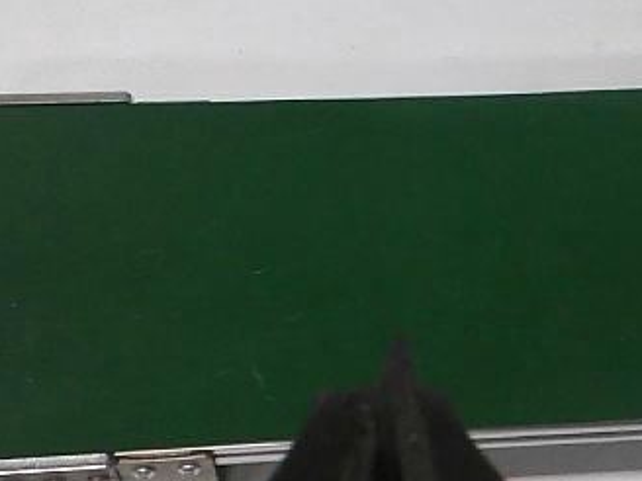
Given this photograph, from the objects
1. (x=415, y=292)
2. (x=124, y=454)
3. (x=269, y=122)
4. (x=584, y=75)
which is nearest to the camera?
(x=124, y=454)

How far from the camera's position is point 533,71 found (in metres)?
0.51

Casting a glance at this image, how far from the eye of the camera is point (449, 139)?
40.1 cm

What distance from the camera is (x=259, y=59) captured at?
1.653ft

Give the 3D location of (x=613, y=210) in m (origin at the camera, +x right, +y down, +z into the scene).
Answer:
(0.119, -0.012, 0.386)

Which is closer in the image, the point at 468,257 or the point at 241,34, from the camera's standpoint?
the point at 468,257

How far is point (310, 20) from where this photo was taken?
20.37 inches

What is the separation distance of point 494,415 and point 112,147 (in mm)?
187

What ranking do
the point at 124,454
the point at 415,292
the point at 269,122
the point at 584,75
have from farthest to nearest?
the point at 584,75
the point at 269,122
the point at 415,292
the point at 124,454

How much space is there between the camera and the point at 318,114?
1.334 feet

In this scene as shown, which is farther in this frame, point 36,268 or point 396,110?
point 396,110

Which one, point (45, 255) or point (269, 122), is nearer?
point (45, 255)

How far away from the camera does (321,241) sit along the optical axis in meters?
0.38

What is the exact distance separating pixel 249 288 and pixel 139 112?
3.70 inches

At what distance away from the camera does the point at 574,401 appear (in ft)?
1.14

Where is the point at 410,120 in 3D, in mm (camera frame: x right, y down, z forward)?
(38, -51, 406)

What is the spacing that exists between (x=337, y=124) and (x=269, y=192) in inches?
1.72

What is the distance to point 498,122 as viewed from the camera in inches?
15.98

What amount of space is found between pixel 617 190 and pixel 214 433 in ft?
0.62

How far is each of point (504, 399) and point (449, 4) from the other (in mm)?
259

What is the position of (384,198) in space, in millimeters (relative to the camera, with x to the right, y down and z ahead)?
(26, -17, 388)

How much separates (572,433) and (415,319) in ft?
0.23

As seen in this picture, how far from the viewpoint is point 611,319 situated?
0.36 metres
